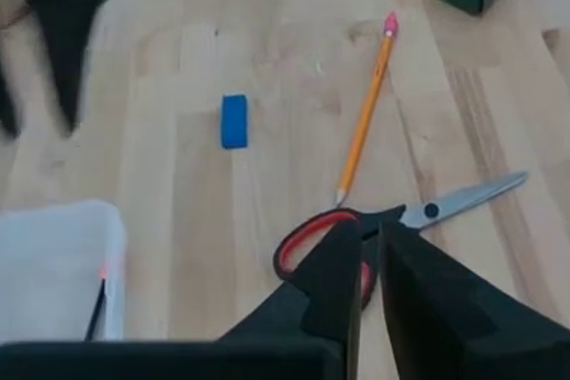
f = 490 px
Prompt: Swiping the scissors at (418, 215) toward the gripper: right or left, from the camera's view?
A: left
B: right
Response: A

Prompt: If the image were mistakenly rotated a full 360 degrees, which side of centre would the orange pencil at (390, 26) land on, right or left?
A: right
B: left
Response: A

